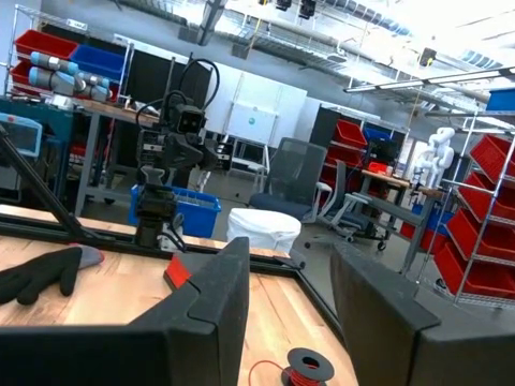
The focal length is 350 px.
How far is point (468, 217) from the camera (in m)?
2.87
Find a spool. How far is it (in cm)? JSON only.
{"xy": [308, 364], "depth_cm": 48.8}
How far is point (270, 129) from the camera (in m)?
5.06
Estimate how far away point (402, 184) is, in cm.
367.0
